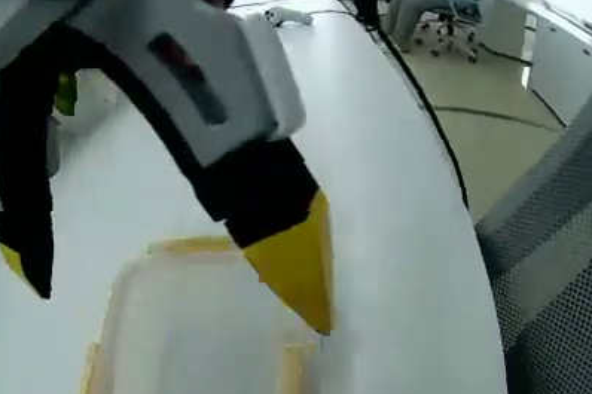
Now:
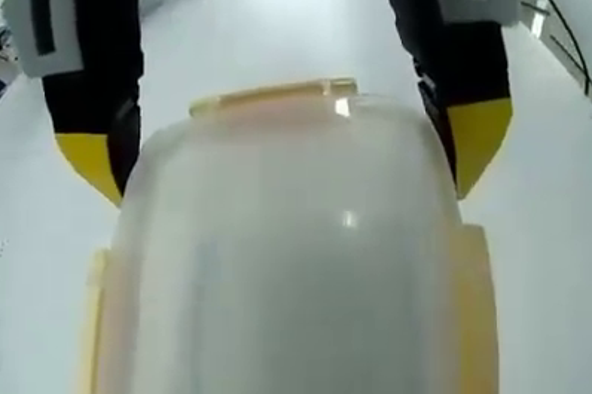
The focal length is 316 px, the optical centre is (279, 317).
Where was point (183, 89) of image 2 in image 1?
[76, 262]
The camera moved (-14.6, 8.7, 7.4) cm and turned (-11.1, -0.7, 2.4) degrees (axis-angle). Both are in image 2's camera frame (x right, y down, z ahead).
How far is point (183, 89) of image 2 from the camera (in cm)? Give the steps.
Same point in image 1: (76, 262)
Lens distortion: too large to triangulate
Estimated depth ≈ 21.1 cm
